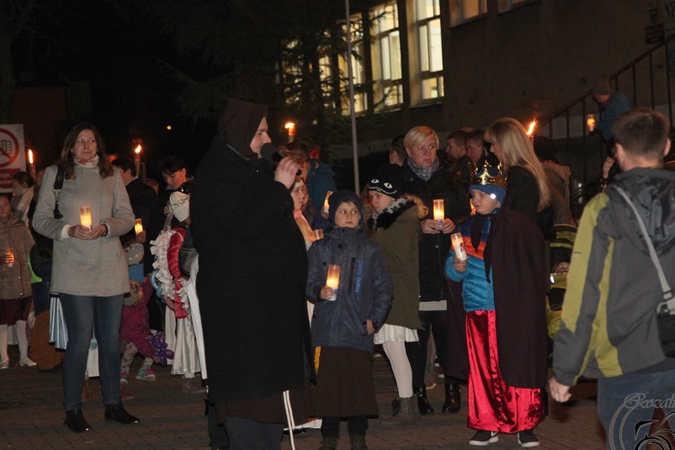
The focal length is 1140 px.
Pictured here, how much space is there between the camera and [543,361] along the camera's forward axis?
7.26 meters

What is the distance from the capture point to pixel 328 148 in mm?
25775

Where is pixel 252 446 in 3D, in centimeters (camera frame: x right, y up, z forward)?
(-48, -125, 643)

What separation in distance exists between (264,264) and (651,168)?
8.06 ft

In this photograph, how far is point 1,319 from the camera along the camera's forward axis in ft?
40.9

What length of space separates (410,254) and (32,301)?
5.74 meters

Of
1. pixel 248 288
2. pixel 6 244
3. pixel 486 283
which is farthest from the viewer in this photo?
pixel 6 244

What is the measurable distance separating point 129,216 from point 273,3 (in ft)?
59.8

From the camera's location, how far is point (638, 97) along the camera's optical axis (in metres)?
20.0

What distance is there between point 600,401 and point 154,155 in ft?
157

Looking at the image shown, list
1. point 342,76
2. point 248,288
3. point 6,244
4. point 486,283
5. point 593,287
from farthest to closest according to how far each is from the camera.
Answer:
1. point 342,76
2. point 6,244
3. point 486,283
4. point 248,288
5. point 593,287

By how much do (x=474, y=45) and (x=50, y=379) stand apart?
17625 millimetres

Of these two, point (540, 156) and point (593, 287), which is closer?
point (593, 287)

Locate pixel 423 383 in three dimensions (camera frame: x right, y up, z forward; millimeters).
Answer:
(671, -1236, 8855)

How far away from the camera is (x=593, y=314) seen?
14.6 feet

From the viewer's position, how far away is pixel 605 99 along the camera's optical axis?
12944 millimetres

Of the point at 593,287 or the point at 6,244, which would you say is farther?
the point at 6,244

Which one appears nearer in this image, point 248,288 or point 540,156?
point 248,288

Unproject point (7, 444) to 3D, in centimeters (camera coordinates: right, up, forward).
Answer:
(-241, -160, 834)

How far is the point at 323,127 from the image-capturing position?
2555 cm

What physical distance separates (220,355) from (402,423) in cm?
258

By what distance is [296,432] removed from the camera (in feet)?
27.4

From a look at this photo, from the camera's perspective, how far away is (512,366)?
7.18 meters
